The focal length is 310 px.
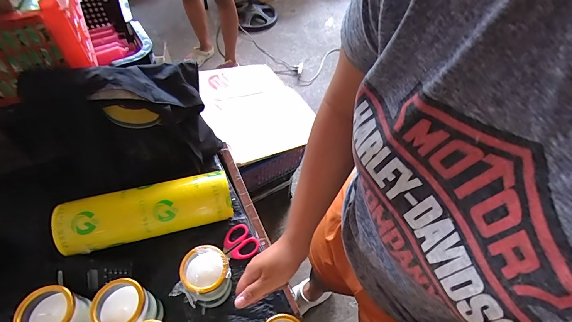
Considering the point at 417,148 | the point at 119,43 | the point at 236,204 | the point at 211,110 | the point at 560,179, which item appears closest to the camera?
the point at 560,179

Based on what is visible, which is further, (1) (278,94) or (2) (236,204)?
(1) (278,94)

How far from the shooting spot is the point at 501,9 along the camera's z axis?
0.561 feet

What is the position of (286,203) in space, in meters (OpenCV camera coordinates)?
(0.003, 0.196, 1.422)

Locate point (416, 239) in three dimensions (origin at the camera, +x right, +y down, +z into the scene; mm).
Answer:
(109, 66, 257)

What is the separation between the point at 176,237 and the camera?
53.8 cm

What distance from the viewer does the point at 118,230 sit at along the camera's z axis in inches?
19.41

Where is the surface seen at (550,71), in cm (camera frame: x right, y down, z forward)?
(14.2, -4.8, 16.4)

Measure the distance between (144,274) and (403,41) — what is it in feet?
1.621

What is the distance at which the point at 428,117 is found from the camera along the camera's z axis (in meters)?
0.222

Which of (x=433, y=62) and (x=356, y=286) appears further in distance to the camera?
(x=356, y=286)

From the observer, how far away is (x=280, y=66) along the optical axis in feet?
6.865

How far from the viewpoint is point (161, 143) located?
57.4 centimetres

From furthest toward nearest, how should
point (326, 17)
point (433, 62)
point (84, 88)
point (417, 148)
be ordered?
point (326, 17)
point (84, 88)
point (417, 148)
point (433, 62)

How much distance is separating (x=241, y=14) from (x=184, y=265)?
2376 mm

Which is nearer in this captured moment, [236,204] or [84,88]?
[84,88]

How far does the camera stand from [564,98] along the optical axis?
0.161 m

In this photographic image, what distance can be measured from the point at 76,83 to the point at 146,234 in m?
0.259

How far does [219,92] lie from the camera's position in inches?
46.83

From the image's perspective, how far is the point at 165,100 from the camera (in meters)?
0.547

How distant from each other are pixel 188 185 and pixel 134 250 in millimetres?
137

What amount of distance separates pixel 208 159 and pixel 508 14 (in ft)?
1.831

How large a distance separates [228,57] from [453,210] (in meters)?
2.115
